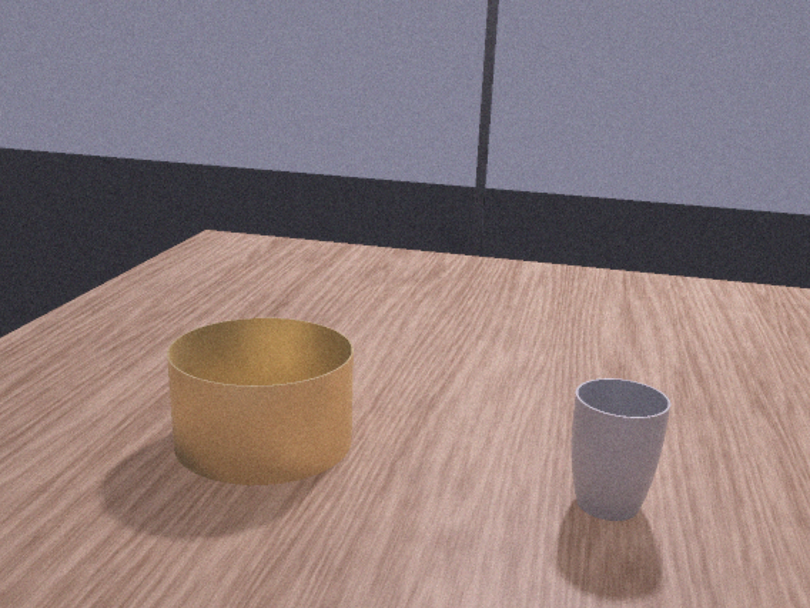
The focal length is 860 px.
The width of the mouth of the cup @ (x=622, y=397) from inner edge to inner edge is 54 millimetres.
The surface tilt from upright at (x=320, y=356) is 0°.
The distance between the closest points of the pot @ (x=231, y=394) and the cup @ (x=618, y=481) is 150 millimetres.
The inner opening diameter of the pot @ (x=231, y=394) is 122 millimetres.
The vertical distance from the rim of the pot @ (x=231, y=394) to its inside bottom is 68 millimetres.
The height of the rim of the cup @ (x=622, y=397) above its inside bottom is 72 millimetres.
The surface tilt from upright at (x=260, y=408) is 0°.
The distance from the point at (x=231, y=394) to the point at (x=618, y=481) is 240 millimetres.
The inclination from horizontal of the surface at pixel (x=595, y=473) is 83°.
